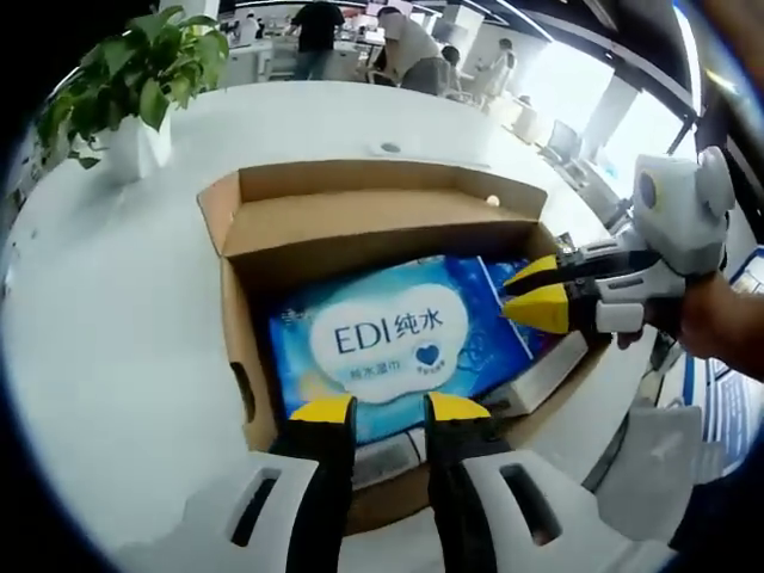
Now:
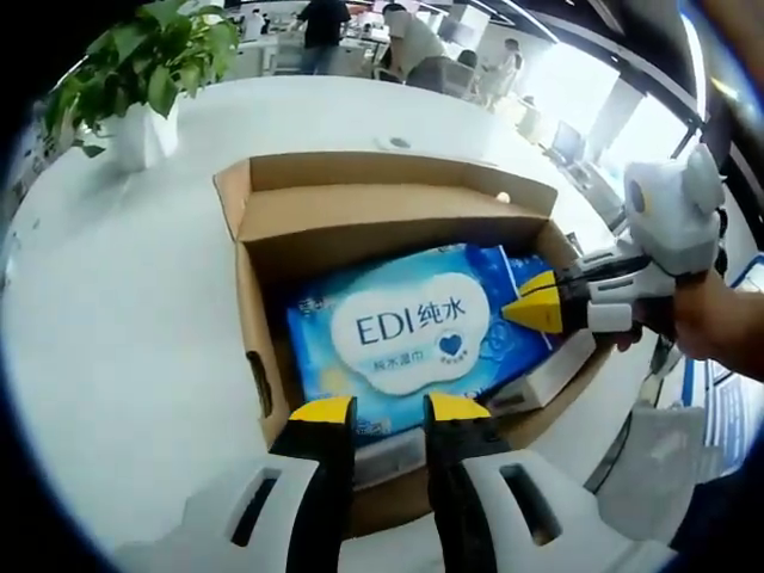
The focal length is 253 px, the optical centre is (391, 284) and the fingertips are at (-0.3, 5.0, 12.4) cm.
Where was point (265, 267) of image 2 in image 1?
[251, 279]
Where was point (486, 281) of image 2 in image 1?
[466, 290]
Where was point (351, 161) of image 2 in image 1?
[340, 170]
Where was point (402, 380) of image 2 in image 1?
[379, 389]
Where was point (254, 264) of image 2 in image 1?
[239, 277]
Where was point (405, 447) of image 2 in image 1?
[390, 452]
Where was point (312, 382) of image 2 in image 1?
[291, 390]
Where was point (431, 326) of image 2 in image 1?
[408, 336]
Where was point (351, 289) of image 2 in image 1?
[331, 300]
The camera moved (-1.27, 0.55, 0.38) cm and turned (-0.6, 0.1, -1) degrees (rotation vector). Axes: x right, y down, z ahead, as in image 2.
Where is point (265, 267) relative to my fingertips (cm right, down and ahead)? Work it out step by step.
In image 1: (251, 279)
Lens distortion: too large to triangulate
Depth by eye ≈ 13.8 cm
Right of the camera ≈ -7.6 cm
Down from the camera ≈ -1.0 cm
From the fingertips = (right, down, depth) - fingertips = (-7.6, -1.0, 13.8) - (-0.3, 5.0, 12.4) = (-7.3, -6.0, 1.4) cm
Would closing now pinch that exact spot? no
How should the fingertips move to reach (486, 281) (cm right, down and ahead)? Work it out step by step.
In image 1: (466, 290)
Lens distortion: too large to triangulate
Depth by eye ≈ 18.5 cm
Right of the camera ≈ 7.3 cm
Down from the camera ≈ -0.3 cm
From the fingertips = (right, down, depth) - fingertips = (7.3, -0.3, 18.5) - (-0.3, 5.0, 12.4) = (7.6, -5.3, 6.1) cm
Would closing now pinch that exact spot? no
